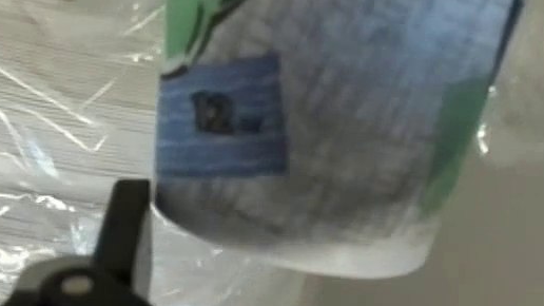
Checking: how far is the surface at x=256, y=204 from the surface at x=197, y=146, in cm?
Just about 1.5 cm.
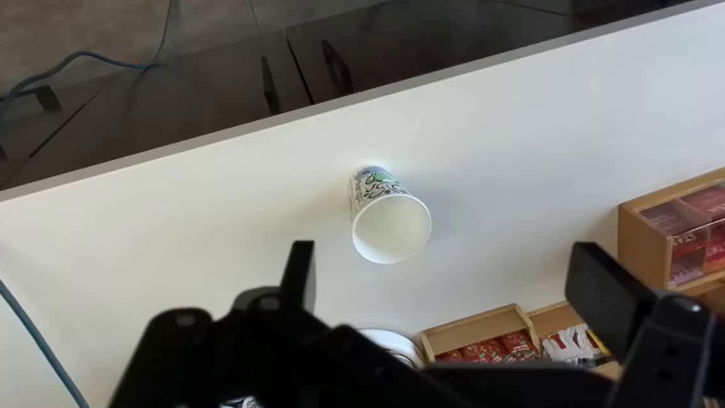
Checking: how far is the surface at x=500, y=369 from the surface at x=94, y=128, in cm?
Just about 84.0 cm.
